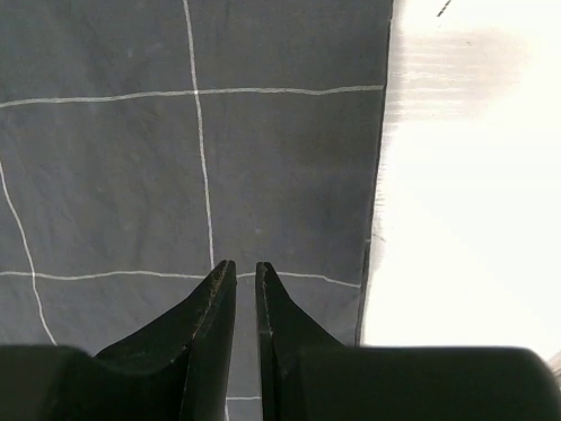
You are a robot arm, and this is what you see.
[INFO] which farther point column 434, row 85 or point column 500, row 243: Point column 500, row 243.
[INFO] which farther point column 248, row 314 or point column 373, row 99: Point column 248, row 314.
[INFO] which farther point column 53, row 81 or point column 295, row 252: Point column 295, row 252.
[INFO] point column 199, row 34 depth from viewpoint: 16.6 centimetres.
[INFO] d(point column 500, row 243, point column 53, row 81): 20.8 centimetres.
[INFO] point column 295, row 252 ↔ point column 434, row 85 distance: 9.3 centimetres.
